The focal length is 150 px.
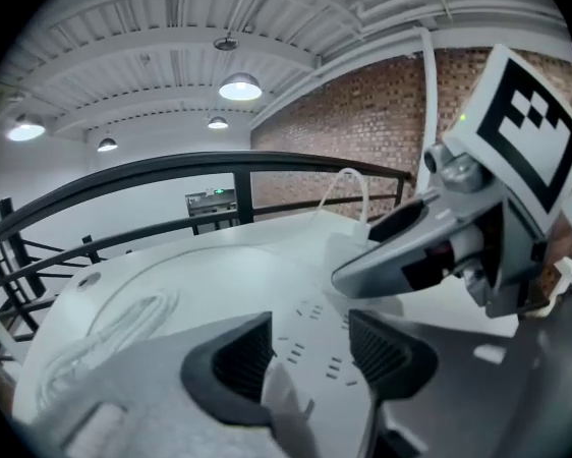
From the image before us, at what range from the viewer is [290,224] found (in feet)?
1.443

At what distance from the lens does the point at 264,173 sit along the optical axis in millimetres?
4112

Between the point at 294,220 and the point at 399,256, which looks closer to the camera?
the point at 399,256

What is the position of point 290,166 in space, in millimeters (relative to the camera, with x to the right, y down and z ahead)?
(17, -270, 636)

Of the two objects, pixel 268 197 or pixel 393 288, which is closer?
pixel 393 288

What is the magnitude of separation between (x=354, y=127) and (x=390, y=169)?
1.033 meters

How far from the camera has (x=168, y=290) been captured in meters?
0.185

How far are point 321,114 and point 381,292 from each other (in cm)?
271.5

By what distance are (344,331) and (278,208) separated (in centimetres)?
60.3

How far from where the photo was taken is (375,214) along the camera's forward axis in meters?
1.659

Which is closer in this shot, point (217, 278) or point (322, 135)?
point (217, 278)

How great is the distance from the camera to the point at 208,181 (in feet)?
14.378

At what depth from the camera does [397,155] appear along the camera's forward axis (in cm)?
127.2

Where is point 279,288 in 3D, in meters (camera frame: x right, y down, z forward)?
(-0.010, 0.078, 0.192)

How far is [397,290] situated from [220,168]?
58.4 cm

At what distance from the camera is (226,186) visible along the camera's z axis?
184.66 inches

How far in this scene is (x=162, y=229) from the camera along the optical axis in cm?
49.0

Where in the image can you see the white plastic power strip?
(307, 420)
